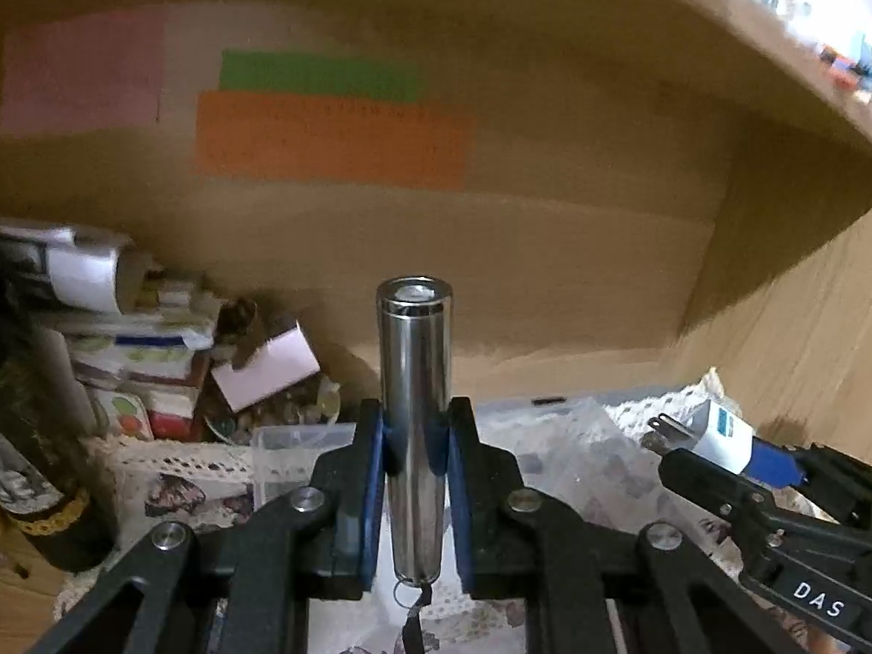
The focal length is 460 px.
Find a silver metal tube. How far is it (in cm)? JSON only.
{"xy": [410, 305], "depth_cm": 9.4}
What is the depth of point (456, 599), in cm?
24.3
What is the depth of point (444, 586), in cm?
25.1
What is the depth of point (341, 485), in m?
0.08
